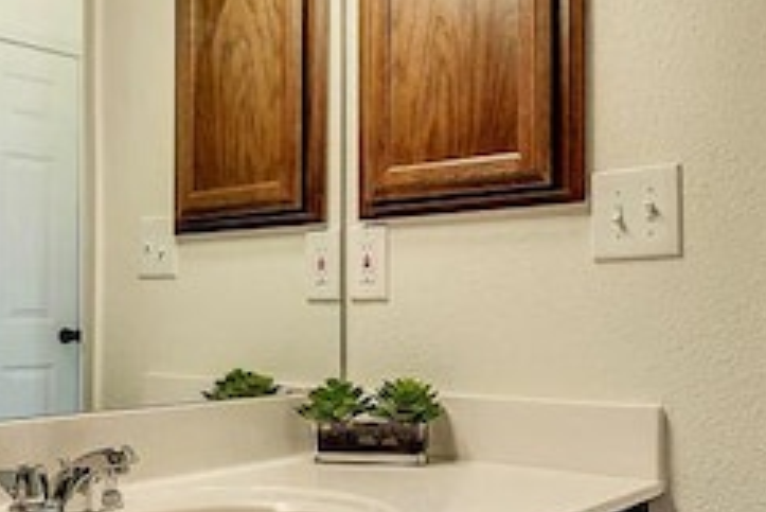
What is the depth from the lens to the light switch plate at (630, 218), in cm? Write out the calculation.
Edges: (636, 166), (636, 261)
Physical size parallel to the image plane ≈ 12.7 cm
Apparent size = 261 - 166 = 95 px
Focal length ≈ 990 px
Distance from the camera = focal length * physical size / apparent size = 990 * 12.7 / 95 = 132.3 cm
